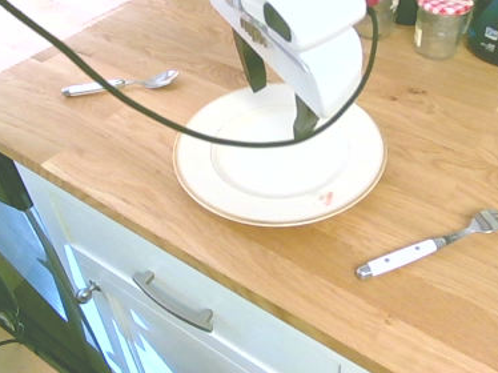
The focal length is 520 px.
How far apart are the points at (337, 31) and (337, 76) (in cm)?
3.8
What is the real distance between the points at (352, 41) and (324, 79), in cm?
3.5
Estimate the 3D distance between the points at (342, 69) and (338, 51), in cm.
1.6
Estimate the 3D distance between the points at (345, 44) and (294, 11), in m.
0.05
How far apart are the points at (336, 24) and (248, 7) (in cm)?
7.1
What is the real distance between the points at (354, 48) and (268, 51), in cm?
9.6
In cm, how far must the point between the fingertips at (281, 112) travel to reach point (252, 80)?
4.7
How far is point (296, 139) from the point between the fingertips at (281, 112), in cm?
4.8
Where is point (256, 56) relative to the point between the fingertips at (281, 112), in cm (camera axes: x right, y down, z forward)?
-2.6, -5.8, -2.3
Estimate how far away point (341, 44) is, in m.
0.39
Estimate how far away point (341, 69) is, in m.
0.40
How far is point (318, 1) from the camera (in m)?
0.38
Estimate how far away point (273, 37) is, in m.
0.44
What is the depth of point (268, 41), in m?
0.45
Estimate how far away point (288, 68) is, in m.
0.44
